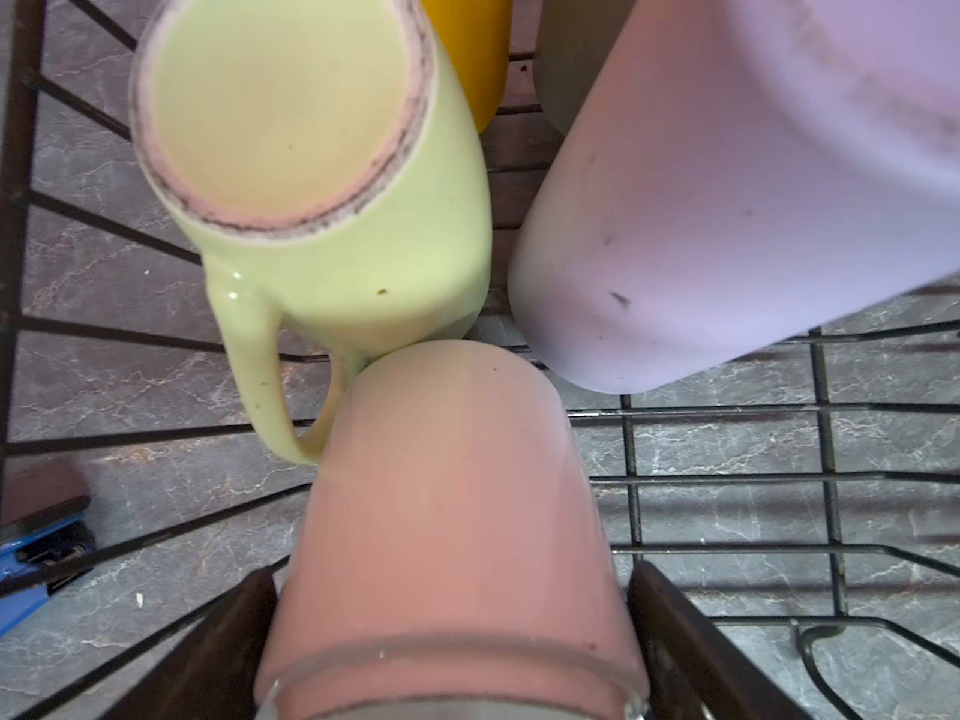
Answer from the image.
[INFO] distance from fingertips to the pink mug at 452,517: 1.3in
